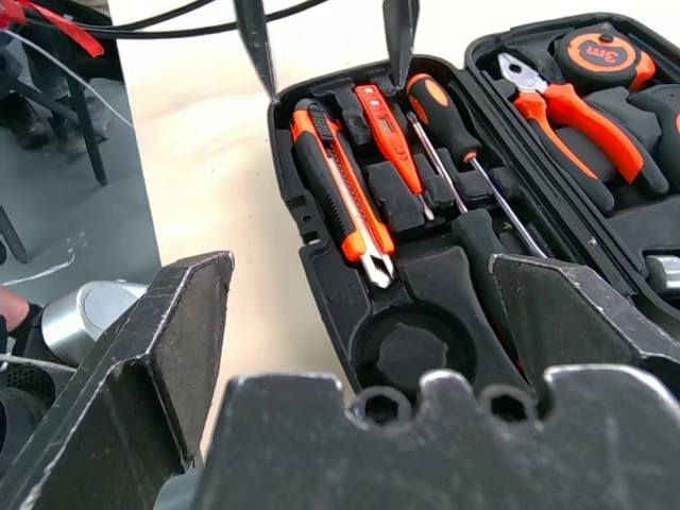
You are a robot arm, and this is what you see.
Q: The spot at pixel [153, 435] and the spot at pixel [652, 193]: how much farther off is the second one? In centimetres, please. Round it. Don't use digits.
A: Seventeen centimetres
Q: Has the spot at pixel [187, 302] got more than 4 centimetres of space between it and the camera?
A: Yes
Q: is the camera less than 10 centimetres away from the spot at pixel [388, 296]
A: No
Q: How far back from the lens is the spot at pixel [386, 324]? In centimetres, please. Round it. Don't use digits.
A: Twenty-one centimetres
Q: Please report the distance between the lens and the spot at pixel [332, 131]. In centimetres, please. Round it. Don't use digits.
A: Twenty-eight centimetres
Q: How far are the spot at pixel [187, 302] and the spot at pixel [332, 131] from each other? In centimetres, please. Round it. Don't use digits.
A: Twenty-three centimetres
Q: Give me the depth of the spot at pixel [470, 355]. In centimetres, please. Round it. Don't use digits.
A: Twenty centimetres
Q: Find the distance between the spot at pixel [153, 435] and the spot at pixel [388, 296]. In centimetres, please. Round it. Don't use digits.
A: Seventeen centimetres
